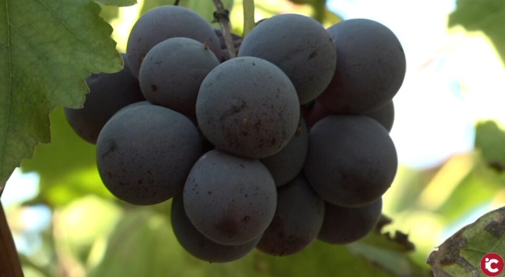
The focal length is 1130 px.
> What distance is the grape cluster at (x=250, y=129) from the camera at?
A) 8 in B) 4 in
A)
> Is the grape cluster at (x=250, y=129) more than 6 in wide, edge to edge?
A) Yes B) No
B)
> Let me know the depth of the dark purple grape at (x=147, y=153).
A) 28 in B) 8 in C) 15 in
B)
